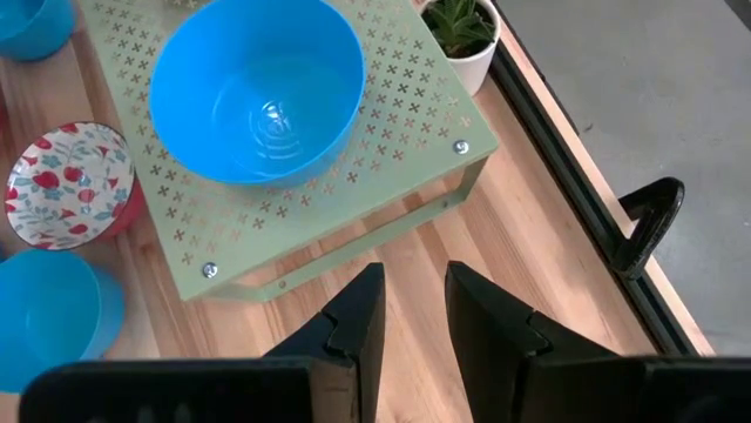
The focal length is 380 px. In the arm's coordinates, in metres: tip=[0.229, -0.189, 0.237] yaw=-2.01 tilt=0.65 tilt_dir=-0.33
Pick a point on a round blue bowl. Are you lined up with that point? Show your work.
Round blue bowl: at (61, 297)
Spot straight below the gripper: (415, 311)
Offset right in the picture ≈ -0.341 m
Offset up in the picture ≈ 0.009 m
Picture right, in the arm's axes = (cos(yaw), sin(yaw)) = (cos(-2.01), sin(-2.01)) = (-0.425, -0.905)
Picture up, in the arm's axes = (-sin(yaw), cos(yaw)) = (0.905, -0.425)
Move = offset right × picture right + offset up × picture up = -0.341 × (-0.425, -0.905) + 0.009 × (0.905, -0.425) = (0.153, 0.305) m
Target = tip + move = (0.229, -0.189) + (0.153, 0.305) = (0.382, 0.116) m
Length of the move = √(0.153² + 0.305²) = 0.341 m
Lined up (within 0.02 m)? 0.341 ≥ 0.02, so no
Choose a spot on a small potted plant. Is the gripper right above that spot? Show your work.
Small potted plant: at (462, 21)
Spot straight below the gripper: (415, 311)
Offset right in the picture ≈ 0.043 m
Offset up in the picture ≈ 0.236 m
Picture right, in the arm's axes = (cos(yaw), sin(yaw)) = (cos(-2.01), sin(-2.01)) = (-0.425, -0.905)
Picture up, in the arm's axes = (-sin(yaw), cos(yaw)) = (0.905, -0.425)
Move = offset right × picture right + offset up × picture up = 0.043 × (-0.425, -0.905) + 0.236 × (0.905, -0.425) = (0.195, -0.139) m
Target = tip + move = (0.229, -0.189) + (0.195, -0.139) = (0.424, -0.328) m
Length of the move = √(0.195² + (-0.139)²) = 0.239 m
Lined up (within 0.02 m)? 0.239 ≥ 0.02, so no
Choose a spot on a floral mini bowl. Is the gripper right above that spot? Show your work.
Floral mini bowl: at (72, 189)
Spot straight below the gripper: (415, 311)
Offset right in the picture ≈ -0.343 m
Offset up in the picture ≈ 0.115 m
Picture right, in the arm's axes = (cos(yaw), sin(yaw)) = (cos(-2.01), sin(-2.01)) = (-0.425, -0.905)
Picture up, in the arm's axes = (-sin(yaw), cos(yaw)) = (0.905, -0.425)
Move = offset right × picture right + offset up × picture up = -0.343 × (-0.425, -0.905) + 0.115 × (0.905, -0.425) = (0.250, 0.262) m
Target = tip + move = (0.229, -0.189) + (0.250, 0.262) = (0.479, 0.073) m
Length of the move = √(0.250² + 0.262²) = 0.362 m
Lined up (within 0.02 m)? 0.362 ≥ 0.02, so no
